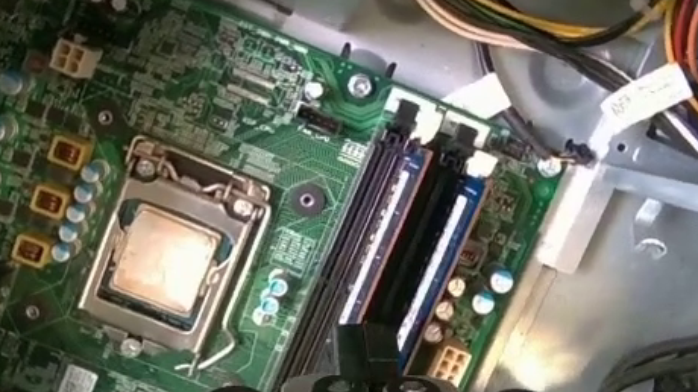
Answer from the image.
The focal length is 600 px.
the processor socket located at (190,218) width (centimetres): 5.2
